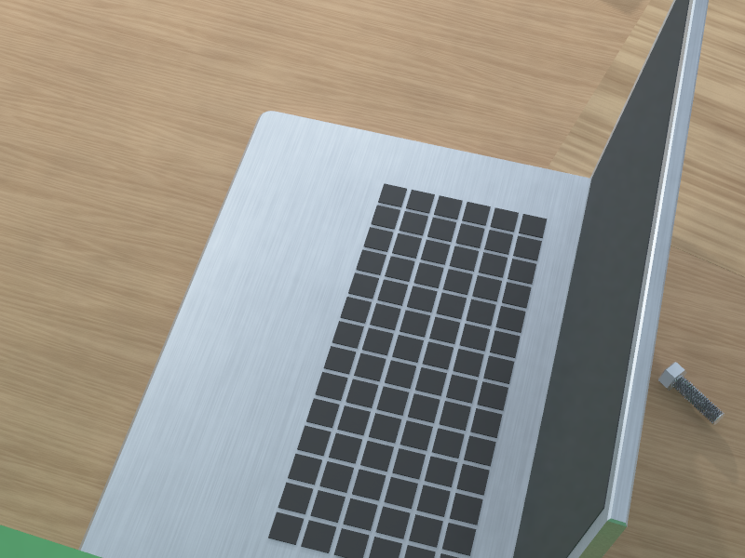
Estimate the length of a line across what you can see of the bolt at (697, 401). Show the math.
Real size ~ 4.4 cm
Edges: (665, 369), (718, 422)
Size in the image = sqrt((718 - 665)**2 + (422 - 369)**2) = 75 px
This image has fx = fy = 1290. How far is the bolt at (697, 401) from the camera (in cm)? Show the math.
Distance = focal length * real size / size in the image = 1290 * 4.4 / 75 = 75.7 cm
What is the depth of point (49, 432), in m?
0.763
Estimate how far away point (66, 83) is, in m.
0.924
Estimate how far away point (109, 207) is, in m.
0.860
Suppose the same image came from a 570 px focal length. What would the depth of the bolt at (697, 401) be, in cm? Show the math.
Distance = focal length * real size / size in the image = 570 * 4.4 / 75 = 33.4 cm
